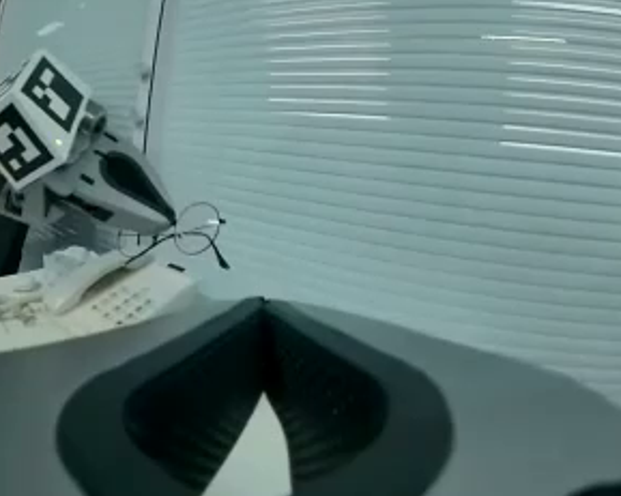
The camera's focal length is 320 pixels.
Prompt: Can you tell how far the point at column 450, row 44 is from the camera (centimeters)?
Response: Approx. 33.1 cm.

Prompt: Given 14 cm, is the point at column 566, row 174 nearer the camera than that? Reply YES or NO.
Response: NO.

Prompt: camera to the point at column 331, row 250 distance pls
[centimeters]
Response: Approx. 45.4 cm.

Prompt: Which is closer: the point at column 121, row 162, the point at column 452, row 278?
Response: The point at column 121, row 162.

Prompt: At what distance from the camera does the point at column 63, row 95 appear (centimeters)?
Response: Approx. 20.0 cm.

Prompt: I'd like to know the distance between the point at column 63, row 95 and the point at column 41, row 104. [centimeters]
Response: Approx. 2.8 cm.

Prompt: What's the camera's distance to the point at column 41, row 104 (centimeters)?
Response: Approx. 17.8 cm.

